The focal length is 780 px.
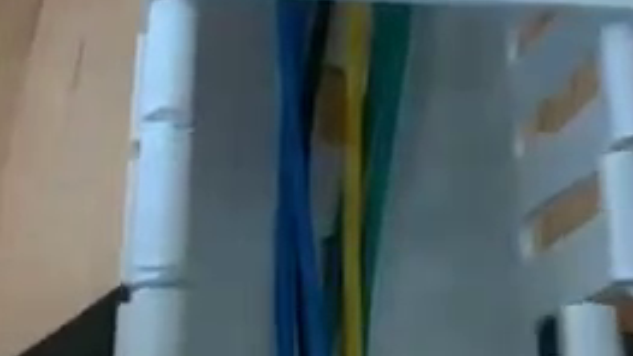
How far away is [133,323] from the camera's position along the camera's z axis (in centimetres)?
7.1

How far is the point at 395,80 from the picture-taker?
4.33 inches

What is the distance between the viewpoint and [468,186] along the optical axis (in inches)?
4.39

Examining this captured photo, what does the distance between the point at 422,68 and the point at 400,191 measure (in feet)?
0.061

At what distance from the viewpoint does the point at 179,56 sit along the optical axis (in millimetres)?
77

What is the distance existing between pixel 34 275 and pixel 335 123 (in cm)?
4.6

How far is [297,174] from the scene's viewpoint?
10.5 cm

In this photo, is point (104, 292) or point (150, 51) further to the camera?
point (104, 292)

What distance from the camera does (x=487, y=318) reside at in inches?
4.23

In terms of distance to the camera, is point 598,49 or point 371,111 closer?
point 598,49

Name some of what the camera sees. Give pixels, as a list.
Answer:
- cables (355, 229)

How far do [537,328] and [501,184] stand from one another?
24 millimetres

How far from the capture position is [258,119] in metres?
0.110

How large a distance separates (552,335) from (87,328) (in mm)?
53

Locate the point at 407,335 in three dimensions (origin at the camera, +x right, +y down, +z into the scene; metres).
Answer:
(0.012, 0.021, 0.105)

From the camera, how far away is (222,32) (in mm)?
112

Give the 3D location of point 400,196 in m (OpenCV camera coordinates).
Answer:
(0.011, 0.003, 0.110)
